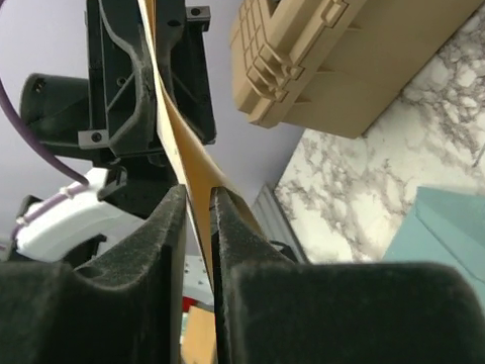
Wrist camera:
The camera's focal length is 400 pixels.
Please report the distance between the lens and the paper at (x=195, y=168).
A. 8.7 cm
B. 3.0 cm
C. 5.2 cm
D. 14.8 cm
D.

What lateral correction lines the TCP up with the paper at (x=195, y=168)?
Left by 0.2 cm

